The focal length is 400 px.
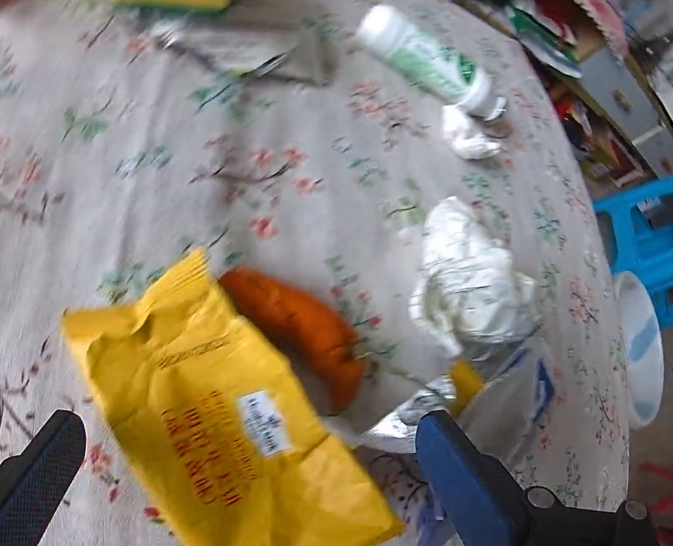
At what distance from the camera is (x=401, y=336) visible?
0.187 meters

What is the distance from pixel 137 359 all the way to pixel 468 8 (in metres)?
0.961

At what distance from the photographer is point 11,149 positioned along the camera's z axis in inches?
4.75

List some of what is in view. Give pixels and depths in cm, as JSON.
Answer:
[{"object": "white-green bottle", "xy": [420, 53], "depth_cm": 23.5}, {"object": "grey cloth", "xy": [252, 49], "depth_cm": 18.5}, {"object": "small paper ball", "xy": [465, 133], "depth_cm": 24.5}, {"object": "yellow snack bag", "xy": [226, 433], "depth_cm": 11.3}, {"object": "blue-and-silver wrapper", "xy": [517, 394], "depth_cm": 15.2}, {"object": "orange sweet potato", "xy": [297, 323], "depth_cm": 14.6}]

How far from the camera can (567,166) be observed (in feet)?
1.168

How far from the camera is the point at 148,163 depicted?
0.491ft

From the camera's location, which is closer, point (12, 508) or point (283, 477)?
point (12, 508)

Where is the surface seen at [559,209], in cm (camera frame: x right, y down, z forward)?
(20.4, -5.9, 31.4)

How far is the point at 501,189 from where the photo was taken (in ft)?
0.887

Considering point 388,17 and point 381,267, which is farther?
point 388,17

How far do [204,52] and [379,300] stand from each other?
0.155m

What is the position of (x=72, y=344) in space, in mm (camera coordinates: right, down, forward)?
(-85, 23, 106)

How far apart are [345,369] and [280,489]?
0.053 m

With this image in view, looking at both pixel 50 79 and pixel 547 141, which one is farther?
pixel 547 141

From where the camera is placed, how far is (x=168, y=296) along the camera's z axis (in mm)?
118

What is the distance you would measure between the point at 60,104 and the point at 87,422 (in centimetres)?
14.1

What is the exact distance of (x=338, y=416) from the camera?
159 mm

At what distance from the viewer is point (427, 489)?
6.64 inches
